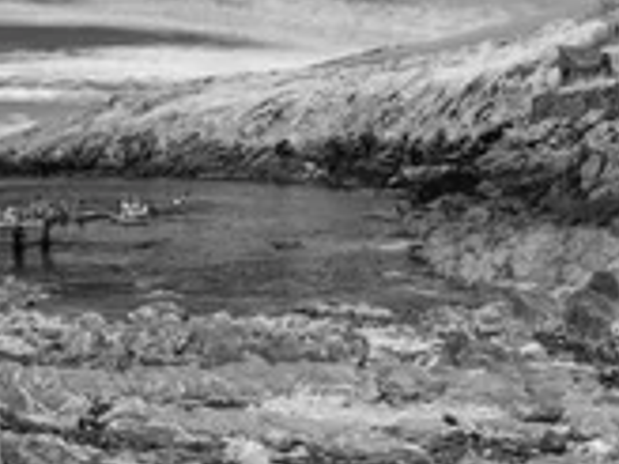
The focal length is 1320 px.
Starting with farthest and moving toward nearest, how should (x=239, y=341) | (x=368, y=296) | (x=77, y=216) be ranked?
(x=77, y=216)
(x=368, y=296)
(x=239, y=341)

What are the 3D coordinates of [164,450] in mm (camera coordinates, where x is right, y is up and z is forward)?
(-2175, -3247, 19495)

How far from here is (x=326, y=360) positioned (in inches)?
1065

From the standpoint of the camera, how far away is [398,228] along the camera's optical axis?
61.7m

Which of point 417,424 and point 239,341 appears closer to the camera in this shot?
point 417,424

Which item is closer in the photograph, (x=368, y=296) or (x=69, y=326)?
(x=69, y=326)

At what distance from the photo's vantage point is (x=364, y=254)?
1997 inches

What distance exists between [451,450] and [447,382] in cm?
421

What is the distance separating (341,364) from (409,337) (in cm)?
552

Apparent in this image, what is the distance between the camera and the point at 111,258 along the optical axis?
49.7 m

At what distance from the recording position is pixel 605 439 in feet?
68.8

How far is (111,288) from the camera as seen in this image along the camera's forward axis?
40.8m

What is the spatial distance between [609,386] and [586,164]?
88.8 feet

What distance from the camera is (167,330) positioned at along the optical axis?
29266 mm

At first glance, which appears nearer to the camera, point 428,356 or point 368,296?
point 428,356

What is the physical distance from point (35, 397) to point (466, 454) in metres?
7.27

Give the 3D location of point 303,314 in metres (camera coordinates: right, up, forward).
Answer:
(-0.20, -2.19, 35.05)

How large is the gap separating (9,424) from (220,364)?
19.6ft

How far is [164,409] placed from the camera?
21.8 m

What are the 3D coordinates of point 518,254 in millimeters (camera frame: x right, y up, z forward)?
(6849, -749, 44611)

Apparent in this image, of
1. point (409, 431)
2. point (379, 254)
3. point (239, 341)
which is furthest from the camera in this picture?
point (379, 254)

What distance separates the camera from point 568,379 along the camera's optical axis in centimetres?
2556

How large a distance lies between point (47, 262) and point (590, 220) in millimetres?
19327
